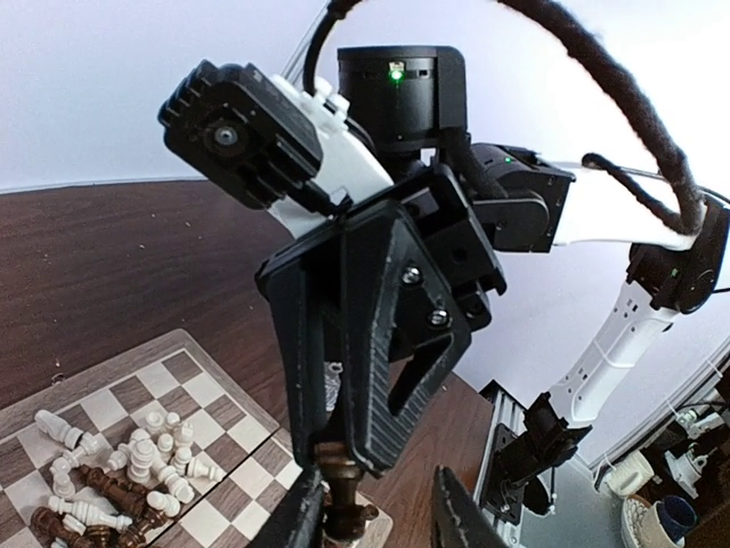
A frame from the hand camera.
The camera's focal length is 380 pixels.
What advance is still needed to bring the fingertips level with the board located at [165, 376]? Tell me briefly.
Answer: Roughly 18.0 centimetres.
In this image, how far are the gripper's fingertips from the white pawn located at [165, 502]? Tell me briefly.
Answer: Approximately 18.8 centimetres.
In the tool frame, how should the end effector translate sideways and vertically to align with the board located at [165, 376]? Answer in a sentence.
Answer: The sideways and vertical offset from the gripper's axis to the board located at [165, 376] is 19.2 centimetres to the left and 11.4 centimetres down.
